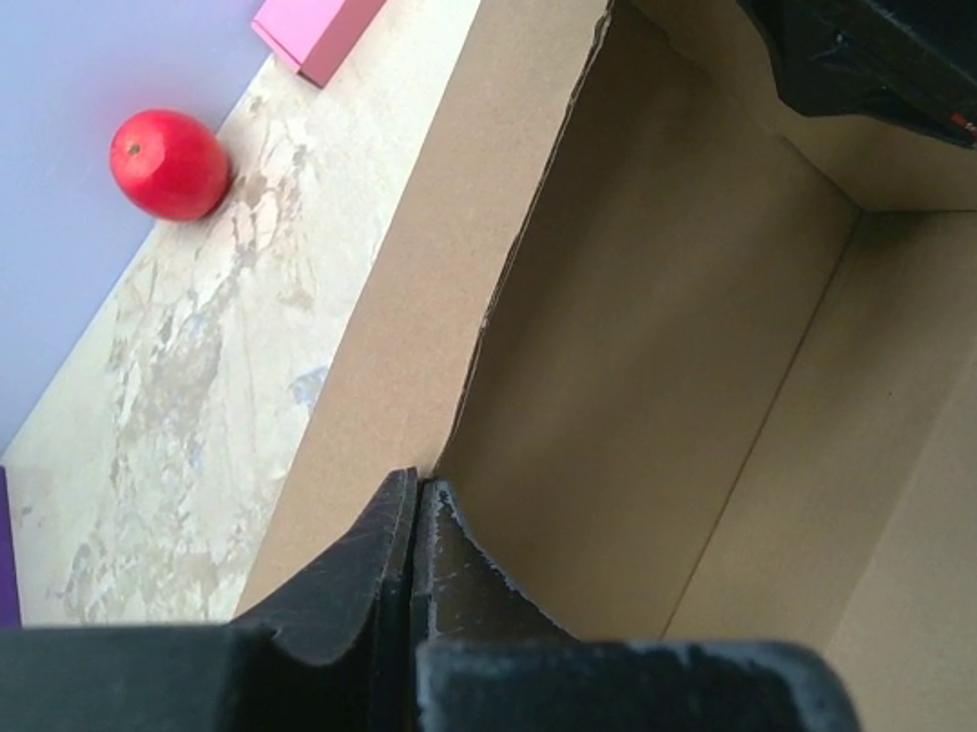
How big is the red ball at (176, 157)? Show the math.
Real size ≈ 7.3 cm
Opposite edges: (133, 202), (206, 128)
Apparent size = √((206 - 133)² + (202 - 128)²) = 104 px
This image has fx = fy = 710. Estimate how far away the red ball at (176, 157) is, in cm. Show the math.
Depth = focal length · real size / apparent size = 710 · 7.3 / 104 = 49.8 cm
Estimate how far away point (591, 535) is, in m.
0.244
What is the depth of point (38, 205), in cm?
51.9
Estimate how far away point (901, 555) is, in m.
0.235
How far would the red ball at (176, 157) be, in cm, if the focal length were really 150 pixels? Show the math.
Depth = focal length · real size / apparent size = 150 · 7.3 / 104 = 10.5 cm
